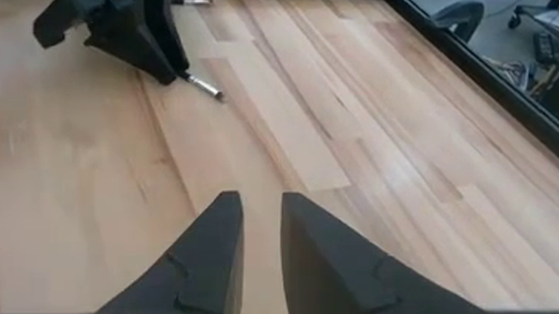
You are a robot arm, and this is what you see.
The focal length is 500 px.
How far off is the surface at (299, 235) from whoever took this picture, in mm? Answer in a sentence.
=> From the viewpoint of this photo, the surface at (299, 235) is 92 millimeters away.
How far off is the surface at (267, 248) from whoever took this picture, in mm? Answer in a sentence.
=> From the viewpoint of this photo, the surface at (267, 248) is 332 millimeters away.
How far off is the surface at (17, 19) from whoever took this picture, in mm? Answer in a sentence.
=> From the viewpoint of this photo, the surface at (17, 19) is 425 millimeters away.
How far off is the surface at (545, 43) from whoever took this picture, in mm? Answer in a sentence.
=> From the viewpoint of this photo, the surface at (545, 43) is 2926 millimeters away.
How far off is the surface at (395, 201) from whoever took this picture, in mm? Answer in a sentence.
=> From the viewpoint of this photo, the surface at (395, 201) is 405 millimeters away.
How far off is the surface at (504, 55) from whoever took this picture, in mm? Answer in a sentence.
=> From the viewpoint of this photo, the surface at (504, 55) is 2787 millimeters away.
